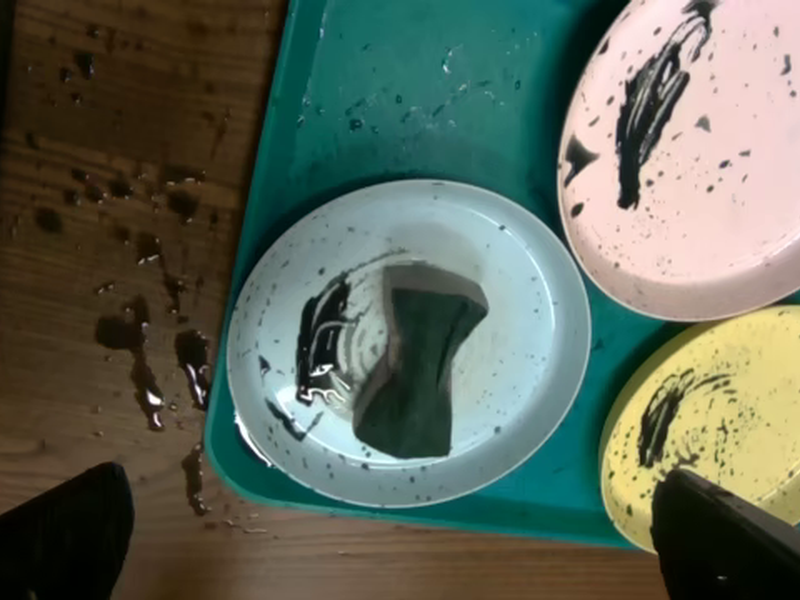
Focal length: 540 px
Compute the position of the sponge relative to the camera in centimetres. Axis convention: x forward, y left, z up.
(25.6, -1.4, -2.8)
